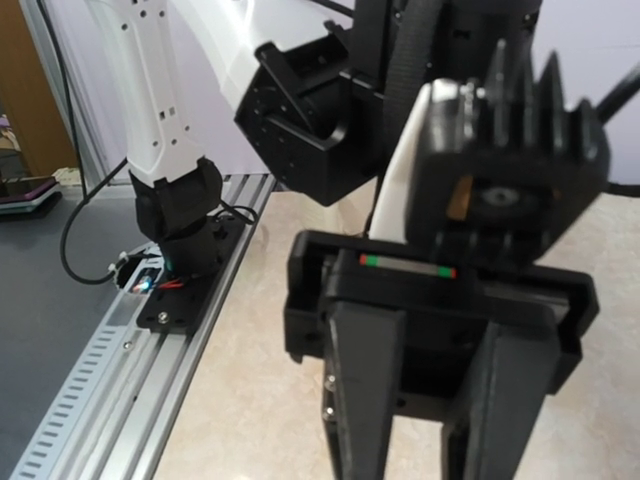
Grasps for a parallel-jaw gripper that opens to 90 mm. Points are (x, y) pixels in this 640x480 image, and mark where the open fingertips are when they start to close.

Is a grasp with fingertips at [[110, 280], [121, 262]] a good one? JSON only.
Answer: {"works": false, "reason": "too_narrow"}

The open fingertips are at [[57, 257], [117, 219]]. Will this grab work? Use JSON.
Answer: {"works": false, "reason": "misses"}

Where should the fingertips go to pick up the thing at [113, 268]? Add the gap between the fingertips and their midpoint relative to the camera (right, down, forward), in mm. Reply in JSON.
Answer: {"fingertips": [[64, 273], [123, 231]], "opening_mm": 90, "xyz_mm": [-260, 14, 574]}

